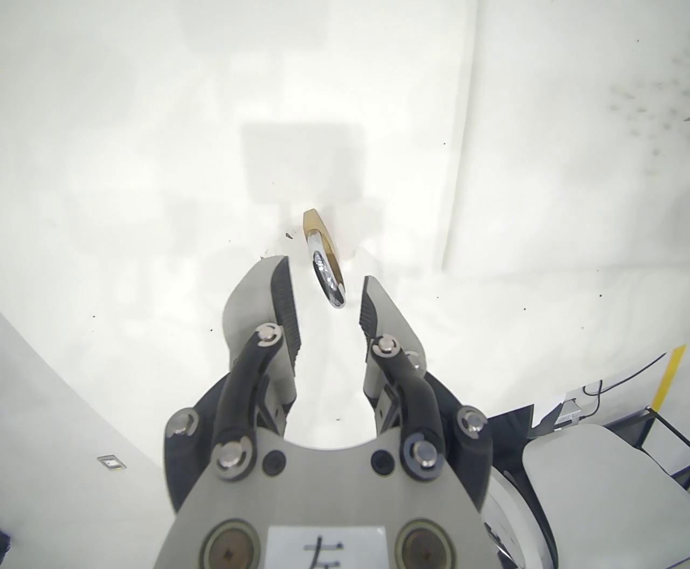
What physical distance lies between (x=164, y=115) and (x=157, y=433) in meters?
0.275

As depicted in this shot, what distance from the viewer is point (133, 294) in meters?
0.172

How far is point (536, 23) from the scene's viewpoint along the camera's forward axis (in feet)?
0.380

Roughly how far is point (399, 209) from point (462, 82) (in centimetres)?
7.2

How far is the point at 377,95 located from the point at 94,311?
0.760 ft

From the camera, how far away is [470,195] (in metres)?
0.156

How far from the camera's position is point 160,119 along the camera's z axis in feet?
0.417

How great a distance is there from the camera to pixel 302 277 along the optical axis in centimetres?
17.5

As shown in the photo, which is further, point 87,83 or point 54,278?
point 54,278

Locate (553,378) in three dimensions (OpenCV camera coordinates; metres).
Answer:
(0.224, 0.097, 0.252)

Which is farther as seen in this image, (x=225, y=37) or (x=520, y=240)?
(x=520, y=240)

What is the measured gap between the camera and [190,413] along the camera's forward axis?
7.0 cm

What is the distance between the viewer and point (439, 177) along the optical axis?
5.90 inches

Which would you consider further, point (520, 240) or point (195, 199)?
point (520, 240)

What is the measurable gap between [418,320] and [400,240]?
69 mm

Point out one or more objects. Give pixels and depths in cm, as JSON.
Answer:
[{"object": "lock", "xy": [322, 251], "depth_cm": 12.0}]

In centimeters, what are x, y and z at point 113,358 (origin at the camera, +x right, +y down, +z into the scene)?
(-17.7, 5.9, 19.7)

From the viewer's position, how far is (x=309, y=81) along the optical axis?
125 mm
